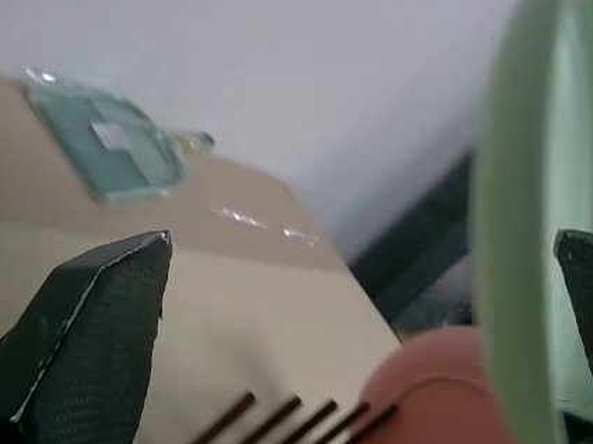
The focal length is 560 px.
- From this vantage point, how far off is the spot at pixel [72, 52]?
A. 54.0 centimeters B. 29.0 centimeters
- A
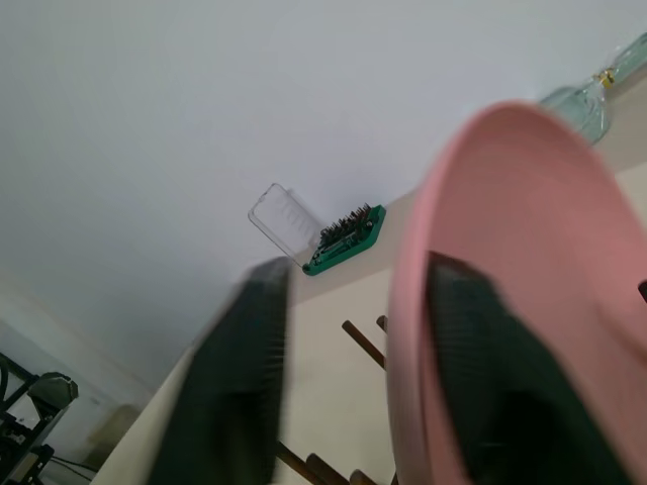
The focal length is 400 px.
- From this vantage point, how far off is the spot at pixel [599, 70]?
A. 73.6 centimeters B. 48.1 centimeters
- B
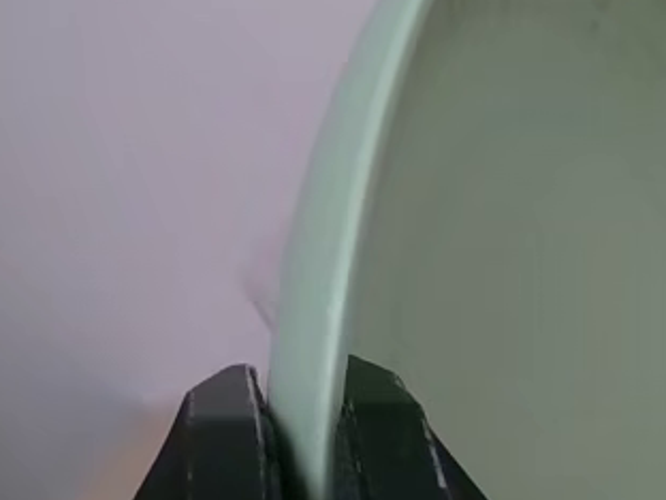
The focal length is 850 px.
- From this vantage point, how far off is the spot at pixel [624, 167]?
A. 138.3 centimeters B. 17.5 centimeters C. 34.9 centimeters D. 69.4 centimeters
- B
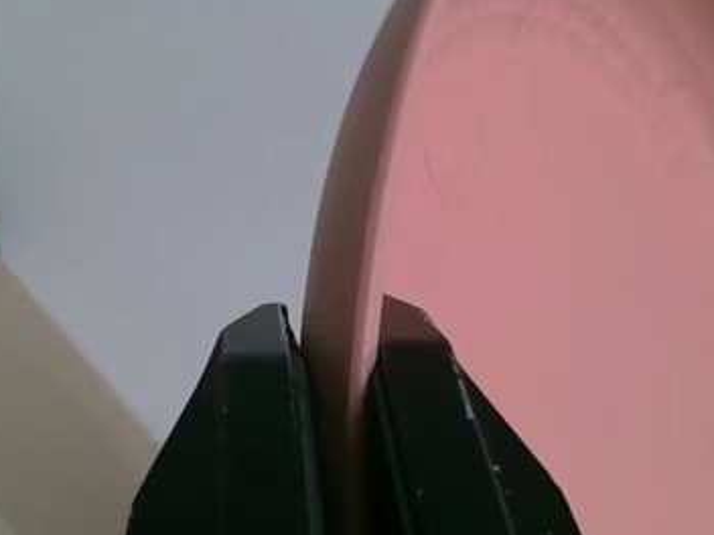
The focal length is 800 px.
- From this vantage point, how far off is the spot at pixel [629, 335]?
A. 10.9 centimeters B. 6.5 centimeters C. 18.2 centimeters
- C
